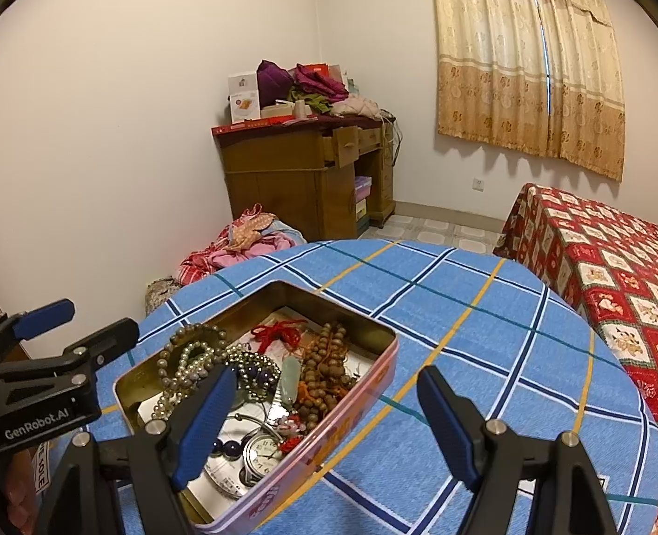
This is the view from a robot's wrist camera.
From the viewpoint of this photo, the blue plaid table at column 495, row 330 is 251mm away.
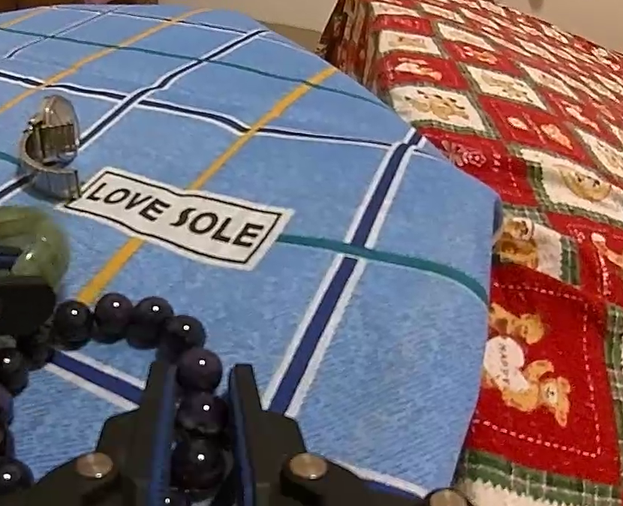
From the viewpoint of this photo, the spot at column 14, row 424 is 102mm away.
